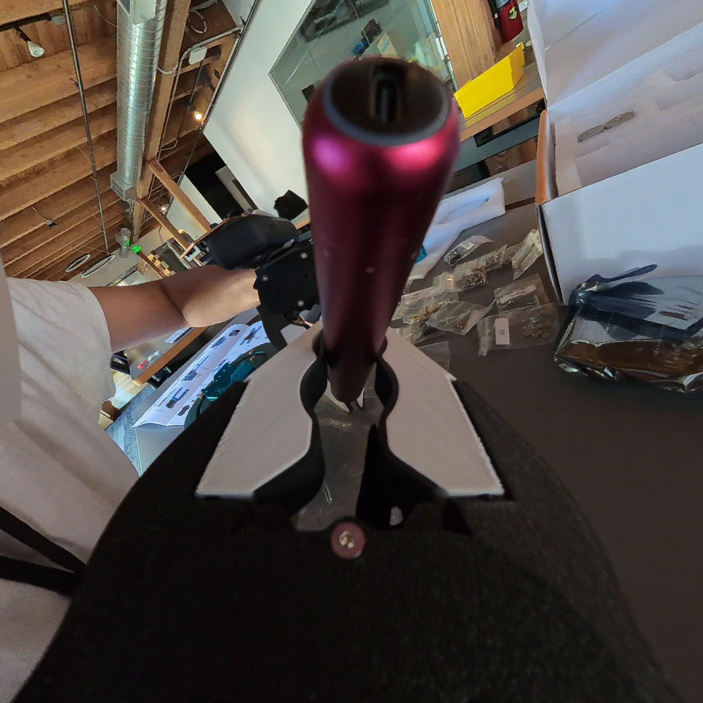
Prompt: Estimate the camera's range to the spot at pixel (462, 560). (Unit: cm) Leave out the unit.
Response: 5

Prompt: Checking: how far is the spot at pixel (567, 263) from my camera right now? (Unit: cm) Leave out the unit.
Response: 21

Prompt: How far would I have to move to get from the spot at pixel (567, 263) to the spot at pixel (159, 375) in a straight line? (Unit: cm) Leave out the unit.
Response: 169

Prompt: need distance the spot at pixel (508, 123) to the spot at pixel (279, 17)
(Unit: cm) Leave out the unit.
Response: 472

